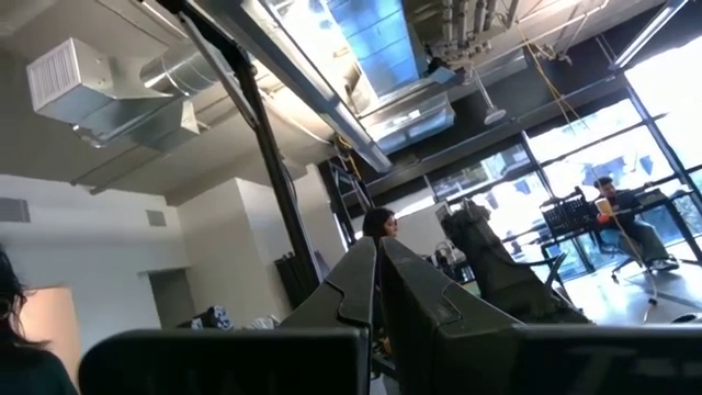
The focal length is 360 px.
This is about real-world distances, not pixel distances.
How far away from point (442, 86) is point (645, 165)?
2.290m

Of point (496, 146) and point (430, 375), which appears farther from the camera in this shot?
point (496, 146)

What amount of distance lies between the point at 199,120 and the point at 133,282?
4.555ft

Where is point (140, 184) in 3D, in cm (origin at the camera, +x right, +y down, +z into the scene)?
(-178.7, -11.1, 305.0)

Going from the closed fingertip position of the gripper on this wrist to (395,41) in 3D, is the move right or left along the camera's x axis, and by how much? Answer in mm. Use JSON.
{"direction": "right", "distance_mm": 266}

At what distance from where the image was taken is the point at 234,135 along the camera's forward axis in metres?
2.912

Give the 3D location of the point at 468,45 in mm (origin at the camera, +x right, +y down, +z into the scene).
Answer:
(948, -1208, 2825)

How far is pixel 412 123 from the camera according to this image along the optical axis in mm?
3305

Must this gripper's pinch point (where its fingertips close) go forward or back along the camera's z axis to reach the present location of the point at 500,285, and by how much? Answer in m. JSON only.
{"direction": "forward", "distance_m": 0.369}

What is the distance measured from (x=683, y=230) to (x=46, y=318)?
5184mm

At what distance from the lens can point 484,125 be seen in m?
3.684

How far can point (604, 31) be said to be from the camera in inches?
140.34

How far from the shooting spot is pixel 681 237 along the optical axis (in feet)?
11.098

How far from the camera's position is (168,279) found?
3.182 m

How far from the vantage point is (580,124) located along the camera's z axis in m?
3.630

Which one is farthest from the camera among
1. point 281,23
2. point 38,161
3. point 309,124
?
point 309,124

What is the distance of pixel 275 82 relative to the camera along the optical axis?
2.559 m

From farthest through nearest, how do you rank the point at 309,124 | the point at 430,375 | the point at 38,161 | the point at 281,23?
the point at 309,124 → the point at 38,161 → the point at 281,23 → the point at 430,375

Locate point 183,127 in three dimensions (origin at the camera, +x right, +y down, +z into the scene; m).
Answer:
(-0.947, -0.400, 2.037)

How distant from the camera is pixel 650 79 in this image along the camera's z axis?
3522 millimetres

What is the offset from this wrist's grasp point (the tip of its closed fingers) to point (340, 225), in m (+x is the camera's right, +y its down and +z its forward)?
(-0.097, 0.249, 3.371)

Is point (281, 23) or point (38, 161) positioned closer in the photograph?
point (281, 23)

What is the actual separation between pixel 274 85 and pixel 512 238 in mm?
2748

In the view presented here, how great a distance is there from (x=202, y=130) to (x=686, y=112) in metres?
4.454

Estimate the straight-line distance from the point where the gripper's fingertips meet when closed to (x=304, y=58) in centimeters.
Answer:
173.8

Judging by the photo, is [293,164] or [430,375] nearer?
[430,375]

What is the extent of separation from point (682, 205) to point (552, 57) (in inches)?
74.59
